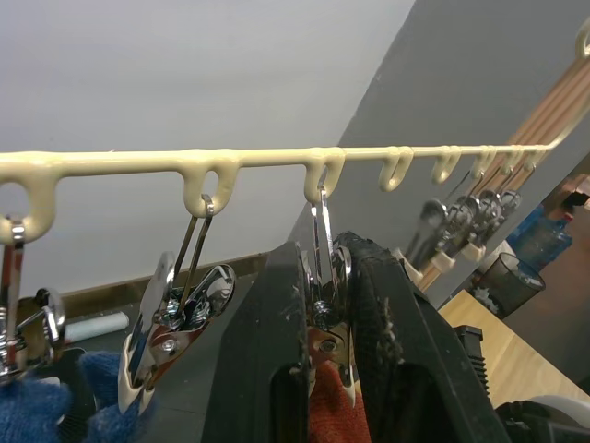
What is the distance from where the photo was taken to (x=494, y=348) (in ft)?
1.650

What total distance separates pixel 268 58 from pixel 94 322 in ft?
2.447

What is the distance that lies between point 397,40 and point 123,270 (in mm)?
926

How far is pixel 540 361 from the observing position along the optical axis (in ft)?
1.760

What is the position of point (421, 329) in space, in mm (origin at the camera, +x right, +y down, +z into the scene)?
(23, 20, 64)

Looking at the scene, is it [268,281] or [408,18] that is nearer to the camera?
[268,281]

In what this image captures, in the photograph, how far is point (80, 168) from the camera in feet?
0.270

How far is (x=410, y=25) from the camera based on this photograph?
3.029 ft

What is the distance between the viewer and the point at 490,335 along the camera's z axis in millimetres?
523

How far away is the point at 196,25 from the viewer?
24.47 inches

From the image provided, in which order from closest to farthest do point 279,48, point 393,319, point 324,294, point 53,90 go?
point 393,319, point 324,294, point 53,90, point 279,48

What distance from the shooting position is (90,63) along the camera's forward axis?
0.563 metres

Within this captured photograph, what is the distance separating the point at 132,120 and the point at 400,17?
704 mm

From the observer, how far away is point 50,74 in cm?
54.2

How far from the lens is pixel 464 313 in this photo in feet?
1.748

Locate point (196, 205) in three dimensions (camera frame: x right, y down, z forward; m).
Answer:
(-0.024, -0.003, 0.088)

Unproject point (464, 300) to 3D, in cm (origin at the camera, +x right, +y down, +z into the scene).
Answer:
(26.6, 12.7, 56.1)

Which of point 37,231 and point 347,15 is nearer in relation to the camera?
point 37,231

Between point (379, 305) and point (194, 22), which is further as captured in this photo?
point (194, 22)

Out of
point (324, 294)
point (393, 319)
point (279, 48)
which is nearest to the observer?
point (393, 319)

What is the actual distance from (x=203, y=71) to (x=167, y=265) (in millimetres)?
628

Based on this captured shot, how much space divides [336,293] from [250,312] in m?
0.027
